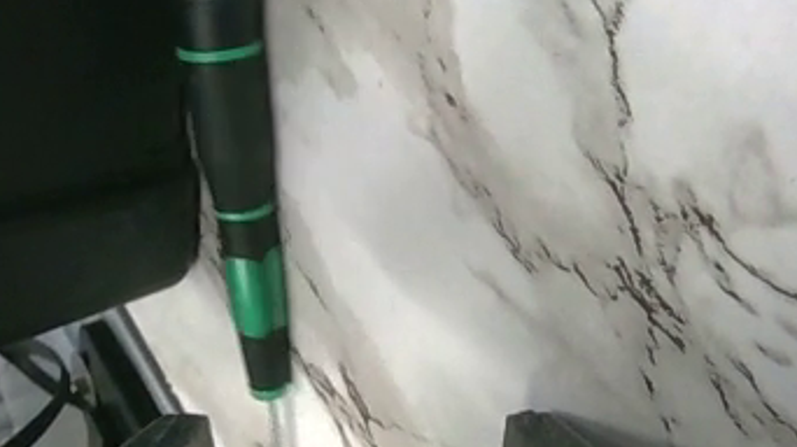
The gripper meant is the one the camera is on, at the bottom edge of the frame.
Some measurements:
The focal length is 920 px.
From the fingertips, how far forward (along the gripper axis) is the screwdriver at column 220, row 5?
The screwdriver at column 220, row 5: 7.8 cm.
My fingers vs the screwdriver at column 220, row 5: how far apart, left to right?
Close to 2.8 cm to the left.
